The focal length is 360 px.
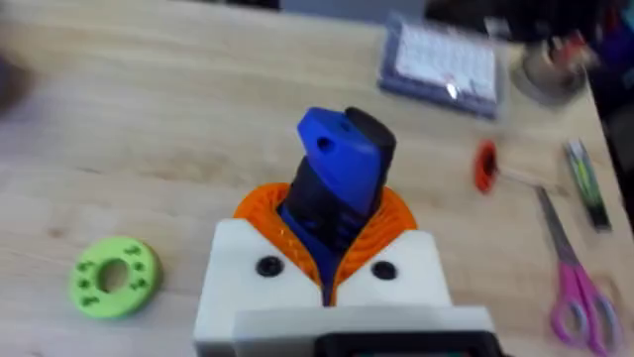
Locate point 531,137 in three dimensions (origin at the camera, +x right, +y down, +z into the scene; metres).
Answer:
(0.342, -0.059, 0.590)

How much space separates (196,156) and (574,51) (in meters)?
0.611

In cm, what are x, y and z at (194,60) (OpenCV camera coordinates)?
(-20.5, -18.1, 58.5)

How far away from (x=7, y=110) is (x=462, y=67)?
68.1 cm

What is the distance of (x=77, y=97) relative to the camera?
531 millimetres

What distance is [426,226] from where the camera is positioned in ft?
1.640

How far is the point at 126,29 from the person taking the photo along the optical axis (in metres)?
0.598

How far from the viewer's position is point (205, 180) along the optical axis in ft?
1.623

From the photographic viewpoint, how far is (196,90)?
0.559 metres

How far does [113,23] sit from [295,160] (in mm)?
392

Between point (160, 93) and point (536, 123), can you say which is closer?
point (160, 93)

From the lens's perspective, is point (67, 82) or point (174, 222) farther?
point (67, 82)

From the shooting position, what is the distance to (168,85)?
0.558m

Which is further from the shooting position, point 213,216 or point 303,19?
point 303,19

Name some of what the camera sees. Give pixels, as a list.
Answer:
- screwdriver (335, 183)

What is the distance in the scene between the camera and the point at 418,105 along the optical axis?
594 mm

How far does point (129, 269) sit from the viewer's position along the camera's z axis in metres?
0.413

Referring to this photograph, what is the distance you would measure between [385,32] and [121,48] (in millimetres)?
442
